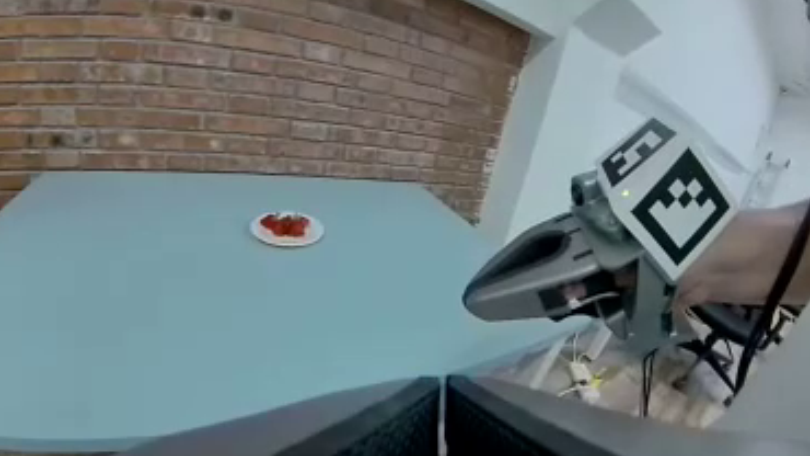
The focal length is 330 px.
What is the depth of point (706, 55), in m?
1.640
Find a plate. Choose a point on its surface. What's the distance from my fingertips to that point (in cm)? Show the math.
Where the fingertips would meet: at (465, 373), depth ≈ 11.0 cm
Plate: at (259, 231), depth ≈ 60.7 cm
Forward = object depth - fingertip depth = 60.7 - 11.0 = 49.7 cm
Right of the fingertips ≈ -37.0 cm
Down from the fingertips ≈ -3.4 cm
Total distance = √(forward² + right² + down²) = √(49.7² + (-37.0)² + (-3.4)²) = 62.1 cm
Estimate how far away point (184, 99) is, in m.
0.691
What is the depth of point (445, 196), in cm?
128.6
